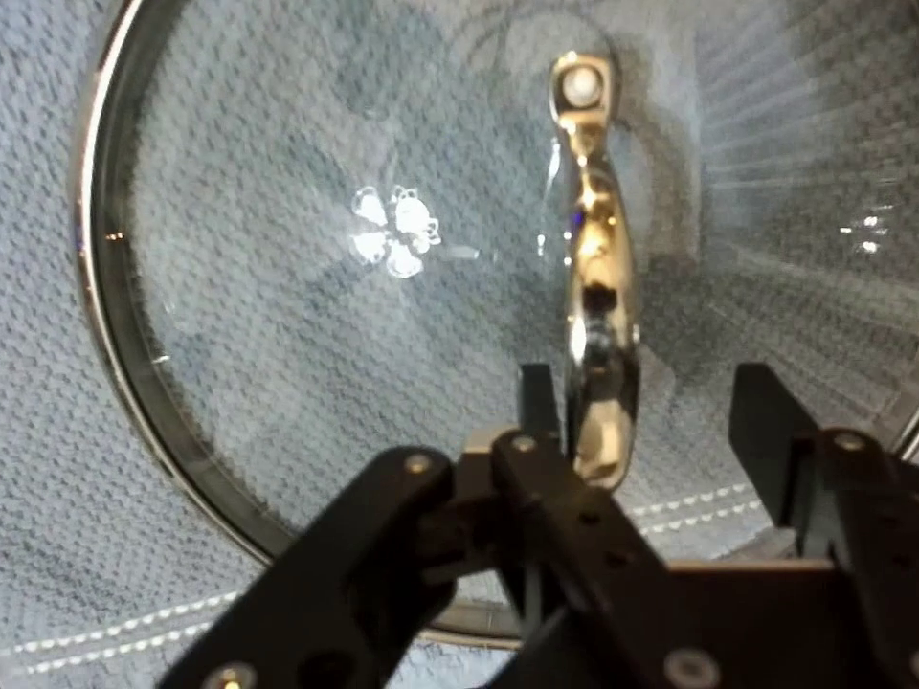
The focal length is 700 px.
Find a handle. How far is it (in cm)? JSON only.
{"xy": [605, 366], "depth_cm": 14.7}
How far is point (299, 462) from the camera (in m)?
0.221
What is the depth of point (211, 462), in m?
0.217
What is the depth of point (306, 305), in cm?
20.2
